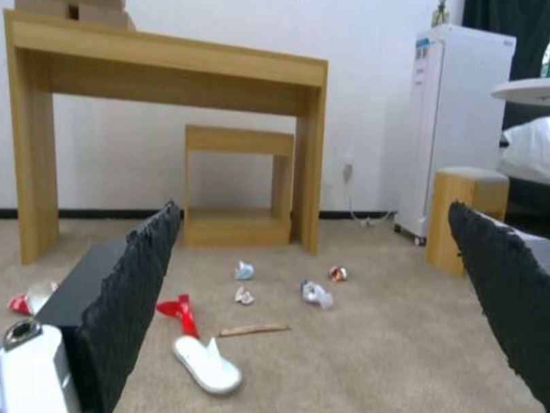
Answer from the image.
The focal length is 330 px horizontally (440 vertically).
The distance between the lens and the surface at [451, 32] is 1.83m.
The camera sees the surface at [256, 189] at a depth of 2.27m.
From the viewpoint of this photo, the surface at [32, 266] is 1.41m away.
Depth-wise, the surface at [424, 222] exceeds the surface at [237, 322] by 0.86m.
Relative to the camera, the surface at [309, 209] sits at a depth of 1.78m.
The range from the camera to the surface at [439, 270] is 1.68m.
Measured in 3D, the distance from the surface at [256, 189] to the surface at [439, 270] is 1.20m.
